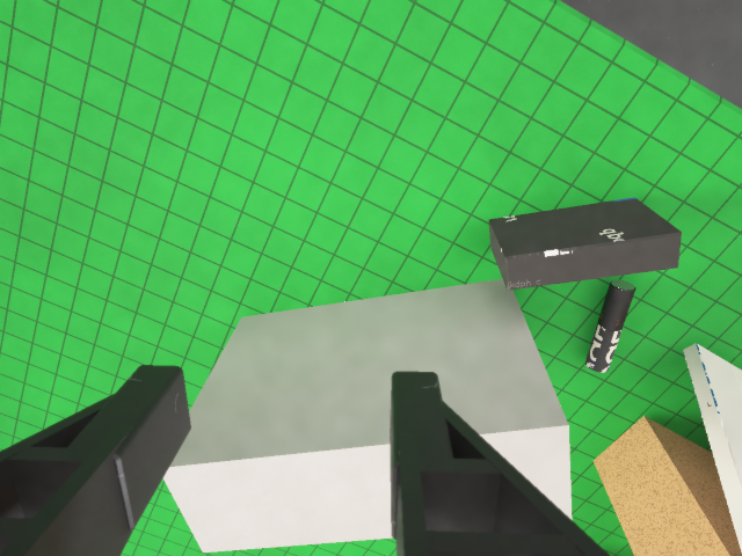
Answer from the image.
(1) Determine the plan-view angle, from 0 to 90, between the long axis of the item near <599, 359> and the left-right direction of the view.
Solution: 87 degrees
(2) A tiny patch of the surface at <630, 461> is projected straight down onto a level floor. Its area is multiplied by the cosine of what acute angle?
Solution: 90 degrees
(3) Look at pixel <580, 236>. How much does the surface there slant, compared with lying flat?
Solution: 90 degrees
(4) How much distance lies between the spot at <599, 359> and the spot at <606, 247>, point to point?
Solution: 78 mm
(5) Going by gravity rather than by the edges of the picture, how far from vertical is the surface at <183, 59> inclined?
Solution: 90 degrees
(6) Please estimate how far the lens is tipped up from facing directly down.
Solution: 27 degrees
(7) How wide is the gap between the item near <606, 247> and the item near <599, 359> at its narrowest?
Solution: 23 mm
